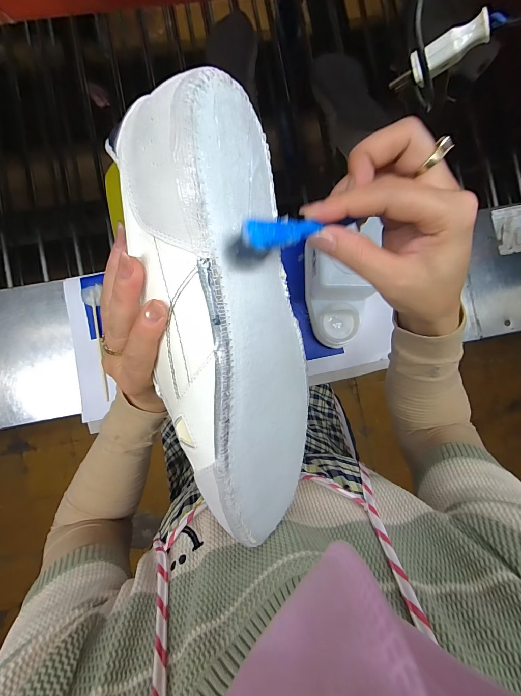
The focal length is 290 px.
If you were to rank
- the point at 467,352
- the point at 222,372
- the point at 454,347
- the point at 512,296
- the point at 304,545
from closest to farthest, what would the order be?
the point at 222,372, the point at 304,545, the point at 454,347, the point at 512,296, the point at 467,352

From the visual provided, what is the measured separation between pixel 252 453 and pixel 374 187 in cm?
16.2

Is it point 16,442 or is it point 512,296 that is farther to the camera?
point 16,442

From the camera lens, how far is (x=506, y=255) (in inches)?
21.96

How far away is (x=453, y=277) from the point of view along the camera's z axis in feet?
0.585

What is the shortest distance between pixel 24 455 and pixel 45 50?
4.519ft

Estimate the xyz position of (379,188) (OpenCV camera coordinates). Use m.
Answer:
(0.063, -0.085, 0.156)

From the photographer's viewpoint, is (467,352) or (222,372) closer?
(222,372)

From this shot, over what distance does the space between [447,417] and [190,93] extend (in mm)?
347

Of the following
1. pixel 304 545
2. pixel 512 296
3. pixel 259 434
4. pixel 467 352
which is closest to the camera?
pixel 259 434

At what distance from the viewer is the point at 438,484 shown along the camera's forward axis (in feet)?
0.873

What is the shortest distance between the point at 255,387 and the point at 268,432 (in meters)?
0.032

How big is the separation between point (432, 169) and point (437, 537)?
0.236 m

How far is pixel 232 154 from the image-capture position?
143 mm

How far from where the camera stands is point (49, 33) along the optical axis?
56.5cm

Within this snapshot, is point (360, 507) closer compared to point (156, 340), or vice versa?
point (156, 340)

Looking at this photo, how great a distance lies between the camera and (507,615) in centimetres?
15.9

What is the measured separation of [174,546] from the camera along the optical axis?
234 millimetres

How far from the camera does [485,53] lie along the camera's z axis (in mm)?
505

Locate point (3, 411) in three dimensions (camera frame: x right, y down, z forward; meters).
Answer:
(-0.441, 0.109, 0.503)

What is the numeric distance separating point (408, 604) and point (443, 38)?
353 millimetres

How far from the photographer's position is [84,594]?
8.85 inches

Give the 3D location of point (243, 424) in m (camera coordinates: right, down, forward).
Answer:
(-0.010, 0.043, 0.164)
